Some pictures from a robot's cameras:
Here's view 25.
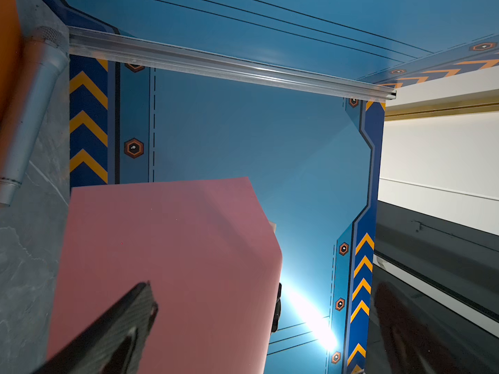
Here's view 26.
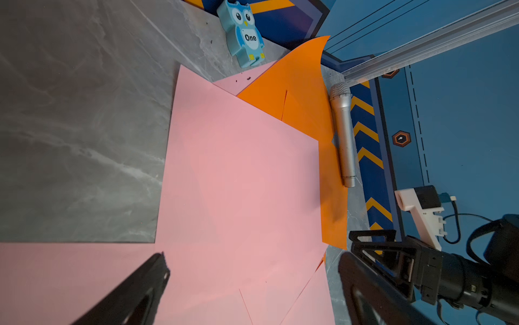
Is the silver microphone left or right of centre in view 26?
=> right
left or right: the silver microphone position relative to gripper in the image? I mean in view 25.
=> left
